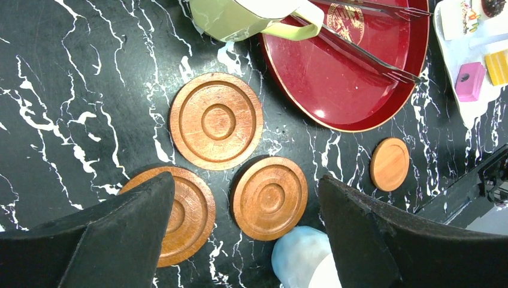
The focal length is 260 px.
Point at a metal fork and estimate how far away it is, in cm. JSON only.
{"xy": [408, 13], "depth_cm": 39.0}
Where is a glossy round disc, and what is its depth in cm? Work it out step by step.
Position in the image: (270, 190)
Edges: (240, 228), (299, 168)
Size in the image = √((299 − 240)² + (228 − 168)²) = 84 px
True size ≈ 10.8 cm
Distance from the camera = focal length × true size / size in the image = 260 × 10.8 / 84 = 33.4 cm
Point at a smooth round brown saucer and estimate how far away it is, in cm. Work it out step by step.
Position in the image: (215, 115)
Edges: (194, 164), (237, 78)
Size in the image = √((237 − 194)² + (164 − 78)²) = 96 px
True size ≈ 10.7 cm
Distance from the camera = focal length × true size / size in the image = 260 × 10.7 / 96 = 29.0 cm
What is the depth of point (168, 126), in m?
0.28
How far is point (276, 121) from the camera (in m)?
0.33
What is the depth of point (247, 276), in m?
0.34
